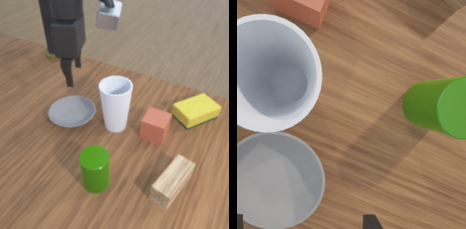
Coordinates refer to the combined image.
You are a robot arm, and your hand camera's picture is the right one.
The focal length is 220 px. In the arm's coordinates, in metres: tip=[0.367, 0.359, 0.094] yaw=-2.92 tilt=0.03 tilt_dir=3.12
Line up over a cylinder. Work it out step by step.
Cylinder: at (453, 106)
Where the gripper would land: (310, 154)
Gap right in the picture ≈ 0.117 m
Gap up in the picture ≈ 0.057 m
Picture right, in the arm's axes = (cos(yaw), sin(yaw)) = (cos(-2.92), sin(-2.92)) = (-0.976, -0.220)
Picture up, in the arm's axes = (-sin(yaw), cos(yaw)) = (0.220, -0.976)
Move = gap right × picture right + gap up × picture up = 0.117 × (-0.976, -0.220) + 0.057 × (0.220, -0.976) = (-0.102, -0.081) m
Target = tip + move = (0.367, 0.359) + (-0.102, -0.081) = (0.265, 0.278) m
Length of the move = √((-0.102)² + (-0.081)²) = 0.130 m
Lined up before the move (within 0.02 m)? 0.130 ≥ 0.02, so no
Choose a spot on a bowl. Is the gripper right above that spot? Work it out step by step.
Bowl: at (273, 180)
Where the gripper would land: (310, 154)
Gap right in the picture ≈ -0.044 m
Gap up in the picture ≈ -0.034 m
Picture right, in the arm's axes = (cos(yaw), sin(yaw)) = (cos(-2.92), sin(-2.92)) = (-0.976, -0.220)
Picture up, in the arm's axes = (-sin(yaw), cos(yaw)) = (0.220, -0.976)
Move = gap right × picture right + gap up × picture up = -0.044 × (-0.976, -0.220) + (-0.034) × (0.220, -0.976) = (0.035, 0.043) m
Target = tip + move = (0.367, 0.359) + (0.035, 0.043) = (0.402, 0.402) m
Length of the move = √(0.035² + 0.043²) = 0.055 m
Lined up (within 0.02 m)? 0.055 ≥ 0.02, so no
